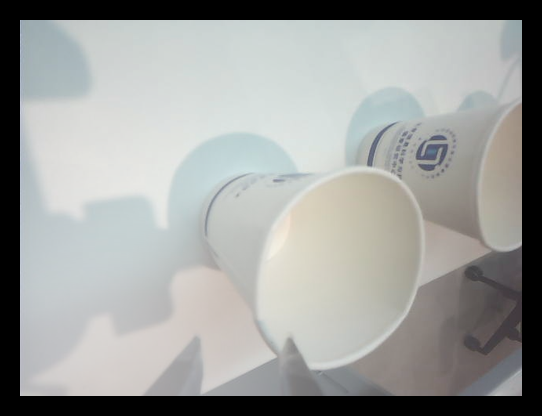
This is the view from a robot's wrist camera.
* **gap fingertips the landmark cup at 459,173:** 5 in.
